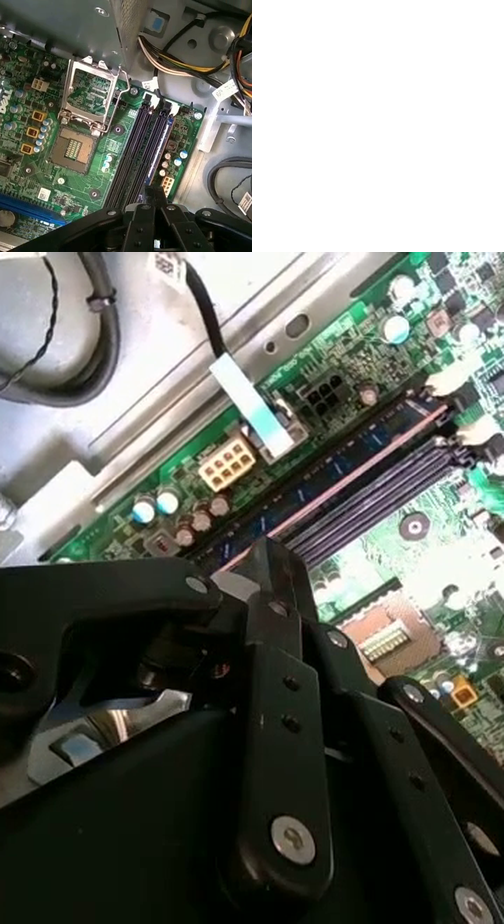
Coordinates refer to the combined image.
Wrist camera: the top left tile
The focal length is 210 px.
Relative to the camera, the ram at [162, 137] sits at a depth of 195 mm.
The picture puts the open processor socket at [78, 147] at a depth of 223 mm.
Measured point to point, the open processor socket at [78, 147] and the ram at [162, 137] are 91 mm apart.
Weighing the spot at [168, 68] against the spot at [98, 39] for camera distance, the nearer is the spot at [98, 39].
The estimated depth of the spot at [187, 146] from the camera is 218 mm.
